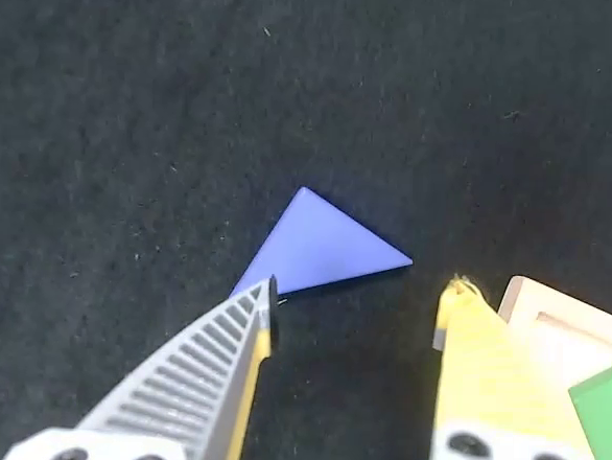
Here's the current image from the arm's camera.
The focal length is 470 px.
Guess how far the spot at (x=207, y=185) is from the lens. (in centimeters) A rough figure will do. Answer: Somewhere near 16 cm.
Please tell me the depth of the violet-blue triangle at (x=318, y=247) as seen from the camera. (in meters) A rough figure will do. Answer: Looks like 0.15 m.
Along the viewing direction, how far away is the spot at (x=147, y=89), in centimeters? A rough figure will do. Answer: I'd estimate 16 cm.
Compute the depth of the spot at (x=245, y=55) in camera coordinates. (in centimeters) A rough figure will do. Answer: About 17 cm from the camera.
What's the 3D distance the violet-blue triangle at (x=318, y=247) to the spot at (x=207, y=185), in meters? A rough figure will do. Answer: My estimate is 0.05 m.
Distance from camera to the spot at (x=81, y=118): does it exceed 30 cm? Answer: No.
